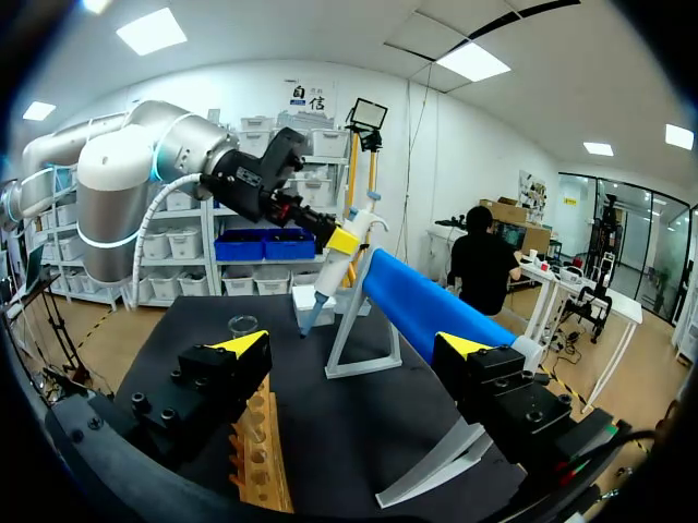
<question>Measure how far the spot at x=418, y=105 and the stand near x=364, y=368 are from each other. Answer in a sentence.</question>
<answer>It's about 2.91 m.</answer>
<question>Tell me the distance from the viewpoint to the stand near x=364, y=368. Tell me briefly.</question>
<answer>Somewhere near 0.43 m.</answer>
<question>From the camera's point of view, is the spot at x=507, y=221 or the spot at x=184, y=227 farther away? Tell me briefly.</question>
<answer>The spot at x=507, y=221.</answer>
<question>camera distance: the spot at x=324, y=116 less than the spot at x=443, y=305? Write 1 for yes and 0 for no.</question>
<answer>0</answer>
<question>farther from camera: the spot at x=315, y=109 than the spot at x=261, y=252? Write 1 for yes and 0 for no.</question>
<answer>1</answer>
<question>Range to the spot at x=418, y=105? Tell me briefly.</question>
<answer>2.32 m.</answer>
